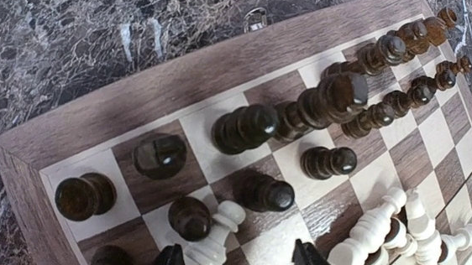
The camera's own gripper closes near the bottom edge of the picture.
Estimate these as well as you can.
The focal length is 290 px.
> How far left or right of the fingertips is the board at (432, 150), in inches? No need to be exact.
right: 5 inches
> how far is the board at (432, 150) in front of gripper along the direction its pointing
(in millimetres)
61 millimetres
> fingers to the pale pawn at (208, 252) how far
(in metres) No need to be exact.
0.01 metres
